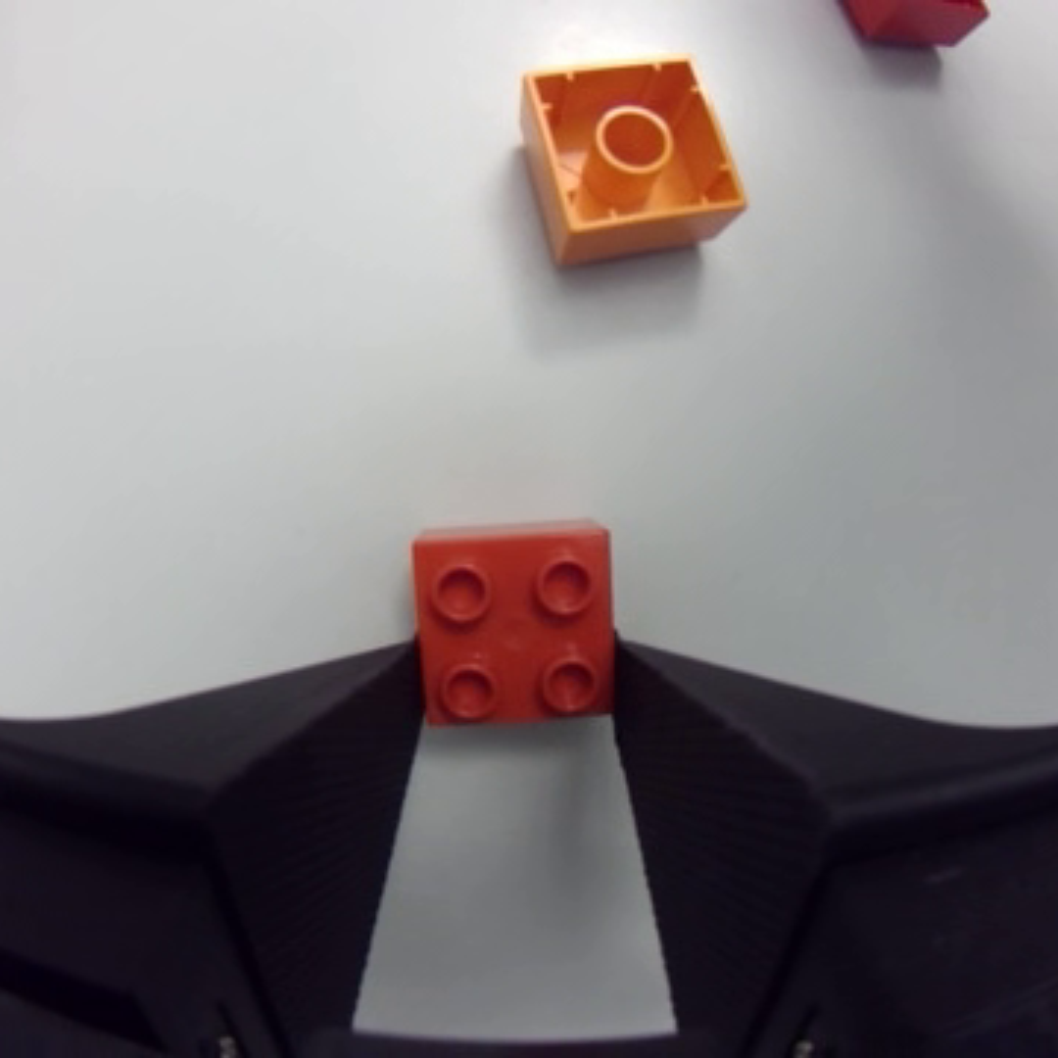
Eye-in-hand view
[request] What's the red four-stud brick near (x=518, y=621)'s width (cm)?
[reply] about 3.2 cm
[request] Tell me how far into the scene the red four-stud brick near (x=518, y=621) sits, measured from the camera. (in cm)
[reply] about 10.5 cm
